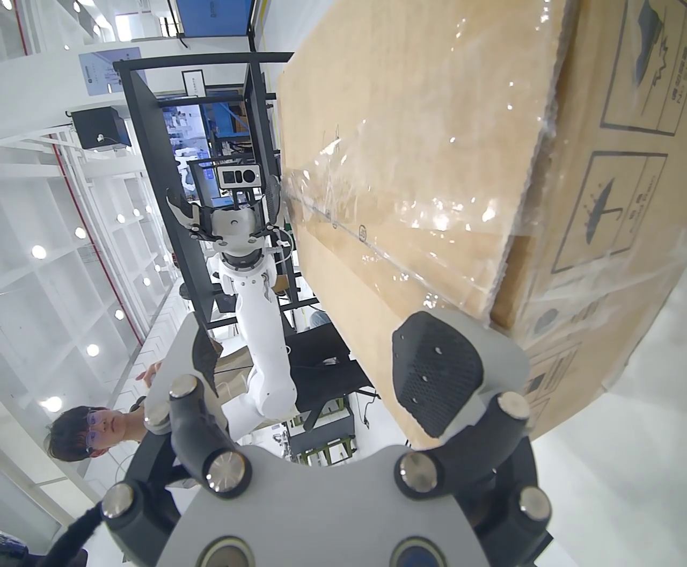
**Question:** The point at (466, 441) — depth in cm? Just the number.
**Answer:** 6.1

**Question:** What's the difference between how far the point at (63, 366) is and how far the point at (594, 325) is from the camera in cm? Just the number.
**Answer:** 272.2

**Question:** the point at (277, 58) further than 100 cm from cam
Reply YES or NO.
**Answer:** NO

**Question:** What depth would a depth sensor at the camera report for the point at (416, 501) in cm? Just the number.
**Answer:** 5.0

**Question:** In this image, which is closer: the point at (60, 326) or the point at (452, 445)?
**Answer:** point at (452, 445)

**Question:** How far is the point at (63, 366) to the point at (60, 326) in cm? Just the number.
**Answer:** 47.2

